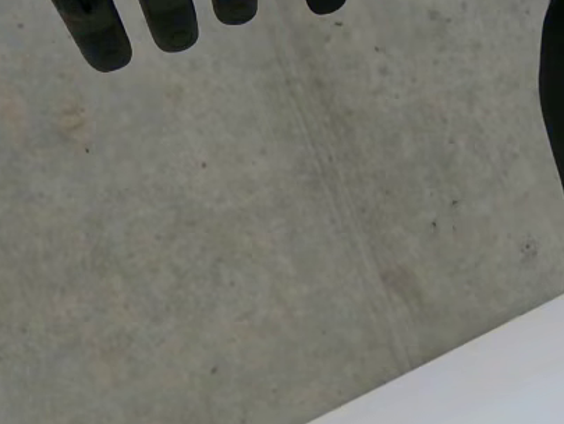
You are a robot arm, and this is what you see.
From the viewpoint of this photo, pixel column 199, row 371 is 61.3cm away.
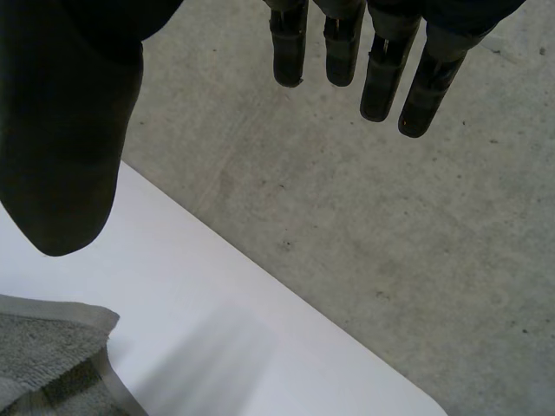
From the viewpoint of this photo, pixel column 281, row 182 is 68.7cm away.
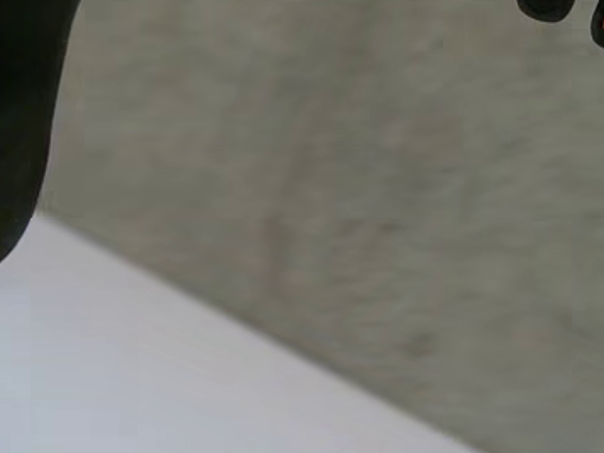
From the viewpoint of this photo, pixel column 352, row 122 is 67.1cm away.
